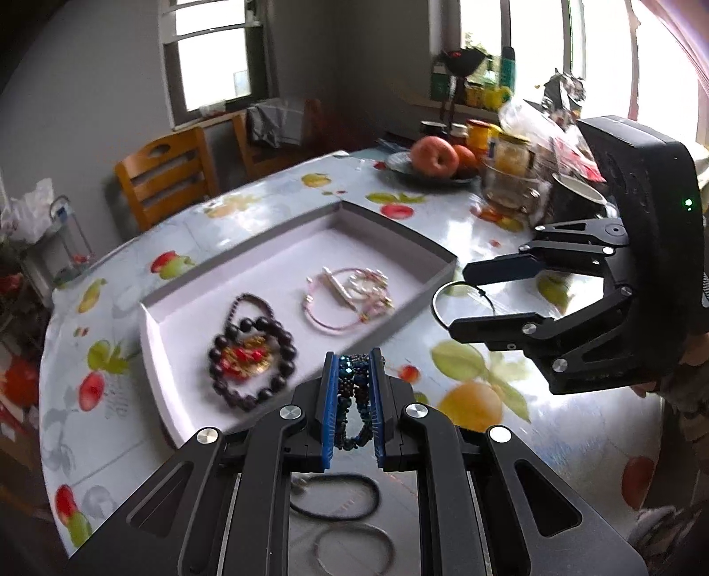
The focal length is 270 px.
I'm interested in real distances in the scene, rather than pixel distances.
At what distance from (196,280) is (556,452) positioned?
39.0 cm

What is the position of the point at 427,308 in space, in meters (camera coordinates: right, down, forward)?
(0.072, 0.015, 0.264)

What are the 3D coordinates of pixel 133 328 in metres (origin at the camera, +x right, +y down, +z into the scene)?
(-0.273, 0.043, 0.253)

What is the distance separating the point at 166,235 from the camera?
0.411m

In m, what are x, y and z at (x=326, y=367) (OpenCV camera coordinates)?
(-0.011, 0.030, 0.107)

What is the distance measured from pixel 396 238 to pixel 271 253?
15.6 cm

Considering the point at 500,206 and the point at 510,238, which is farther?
the point at 500,206

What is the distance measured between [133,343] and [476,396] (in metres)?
0.358

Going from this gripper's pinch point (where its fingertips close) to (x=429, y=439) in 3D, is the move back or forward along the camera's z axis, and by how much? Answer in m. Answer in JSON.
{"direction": "back", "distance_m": 0.065}

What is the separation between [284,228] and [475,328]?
264mm

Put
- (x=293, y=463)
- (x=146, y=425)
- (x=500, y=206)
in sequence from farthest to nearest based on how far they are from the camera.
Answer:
(x=500, y=206) → (x=146, y=425) → (x=293, y=463)

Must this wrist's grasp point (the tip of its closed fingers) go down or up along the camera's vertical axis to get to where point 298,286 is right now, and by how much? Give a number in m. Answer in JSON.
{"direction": "up", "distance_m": 0.041}

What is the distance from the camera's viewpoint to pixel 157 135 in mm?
815

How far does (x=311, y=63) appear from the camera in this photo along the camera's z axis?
103.0 cm

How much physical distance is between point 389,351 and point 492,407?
0.102m

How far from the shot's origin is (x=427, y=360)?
0.727 ft

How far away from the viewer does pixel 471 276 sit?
0.184m

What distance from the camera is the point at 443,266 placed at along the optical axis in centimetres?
28.2

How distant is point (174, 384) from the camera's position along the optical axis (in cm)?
20.1

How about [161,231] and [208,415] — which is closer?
[208,415]

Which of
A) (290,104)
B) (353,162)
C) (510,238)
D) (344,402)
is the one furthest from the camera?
(290,104)

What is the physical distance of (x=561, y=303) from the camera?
258mm

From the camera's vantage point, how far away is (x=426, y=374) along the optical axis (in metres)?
0.212

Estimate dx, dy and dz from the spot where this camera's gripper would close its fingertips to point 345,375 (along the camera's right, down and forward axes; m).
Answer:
(-0.004, 0.002, -0.011)

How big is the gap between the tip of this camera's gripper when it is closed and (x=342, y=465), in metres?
0.090

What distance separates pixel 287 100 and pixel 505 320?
128.1 cm

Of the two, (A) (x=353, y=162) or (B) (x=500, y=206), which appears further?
(A) (x=353, y=162)
